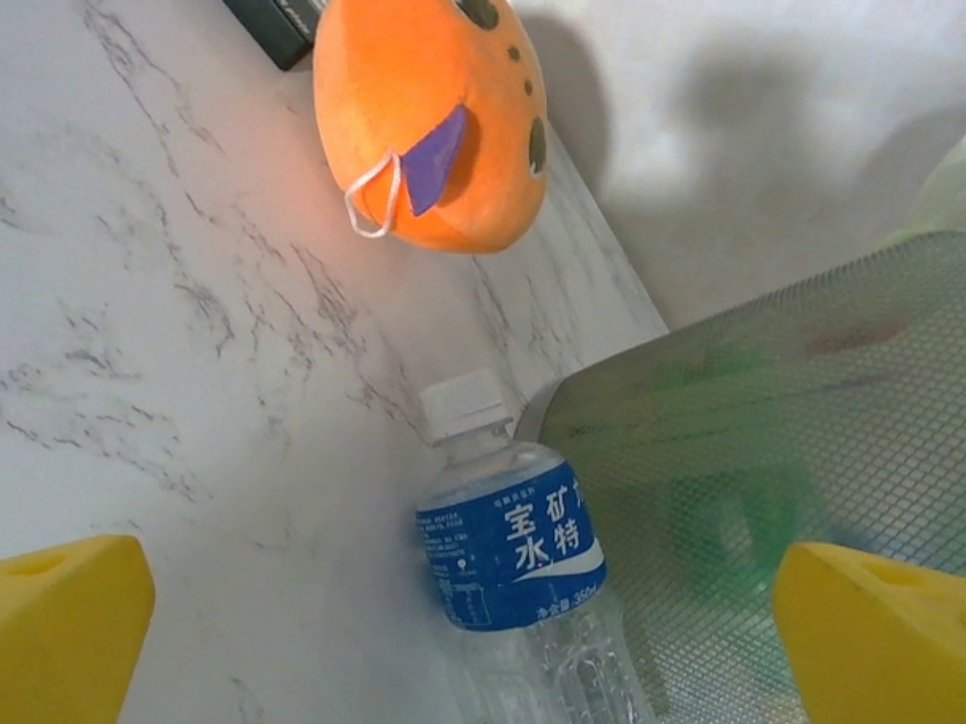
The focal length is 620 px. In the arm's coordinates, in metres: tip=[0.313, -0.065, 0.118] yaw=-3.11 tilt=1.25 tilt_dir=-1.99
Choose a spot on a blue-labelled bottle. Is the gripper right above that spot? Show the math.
Blue-labelled bottle: at (547, 686)
Spot straight below the gripper: (120, 621)
Error right in the picture: about 0.128 m
Error up in the picture: about -0.009 m
Picture right, in the arm's axes = (cos(yaw), sin(yaw)) = (cos(-3.11), sin(-3.11)) = (-1.000, -0.032)
Picture up, in the arm's axes = (-sin(yaw), cos(yaw)) = (0.032, -1.000)
Move = error right * picture right + error up * picture up = 0.128 * (-1.000, -0.032) + (-0.009) * (0.032, -1.000) = (-0.128, 0.005) m
New position = tip + move = (0.313, -0.065) + (-0.128, 0.005) = (0.185, -0.060) m
Length of the move = sqrt((-0.128)^2 + 0.005^2) = 0.128 m
Lined up (within 0.02 m)? 0.128 >= 0.02, so no
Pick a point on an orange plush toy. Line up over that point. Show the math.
Orange plush toy: at (431, 94)
Spot straight below the gripper: (120, 621)
Error right in the picture: about 0.023 m
Error up in the picture: about 0.164 m
Picture right, in the arm's axes = (cos(yaw), sin(yaw)) = (cos(-3.11), sin(-3.11)) = (-1.000, -0.032)
Picture up, in the arm's axes = (-sin(yaw), cos(yaw)) = (0.032, -1.000)
Move = error right * picture right + error up * picture up = 0.023 * (-1.000, -0.032) + 0.164 * (0.032, -1.000) = (-0.018, -0.165) m
New position = tip + move = (0.313, -0.065) + (-0.018, -0.165) = (0.295, -0.230) m
Length of the move = sqrt((-0.018)^2 + (-0.165)^2) = 0.166 m
Lined up before the move (within 0.02 m)? 0.166 >= 0.02, so no
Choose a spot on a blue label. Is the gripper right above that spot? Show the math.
Blue label: at (515, 554)
Spot straight below the gripper: (120, 621)
Error right in the picture: about 0.101 m
Error up in the picture: about 0.030 m
Picture right, in the arm's axes = (cos(yaw), sin(yaw)) = (cos(-3.11), sin(-3.11)) = (-1.000, -0.032)
Picture up, in the arm's axes = (-sin(yaw), cos(yaw)) = (0.032, -1.000)
Move = error right * picture right + error up * picture up = 0.101 * (-1.000, -0.032) + 0.030 * (0.032, -1.000) = (-0.100, -0.033) m
New position = tip + move = (0.313, -0.065) + (-0.100, -0.033) = (0.213, -0.098) m
Length of the move = sqrt((-0.100)^2 + (-0.033)^2) = 0.105 m
Lined up (within 0.02 m)? 0.105 >= 0.02, so no
